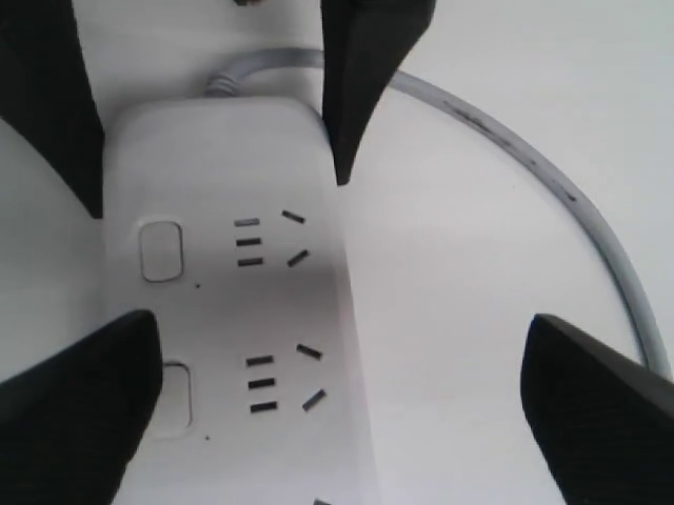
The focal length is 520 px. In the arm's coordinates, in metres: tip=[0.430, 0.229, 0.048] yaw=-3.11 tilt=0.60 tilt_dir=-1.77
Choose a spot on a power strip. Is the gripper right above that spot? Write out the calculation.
Power strip: pixel (223, 237)
Spot straight below the gripper: (322, 370)
Error right in the picture ≈ -0.030 m
Error up in the picture ≈ 0.038 m
Picture right, in the arm's axes = (cos(yaw), sin(yaw)) = (cos(-3.11), sin(-3.11)) = (-1.000, -0.032)
Picture up, in the arm's axes = (-sin(yaw), cos(yaw)) = (0.032, -1.000)
Move = error right · picture right + error up · picture up = -0.030 · (-1.000, -0.032) + 0.038 · (0.032, -1.000) = (0.031, -0.037) m
Goal = tip + move = (0.430, 0.229) + (0.031, -0.037) = (0.461, 0.192) m
Length of the move = √(0.031² + (-0.037)²) = 0.048 m
Lined up (within 0.02 m)? 0.048 ≥ 0.02, so no
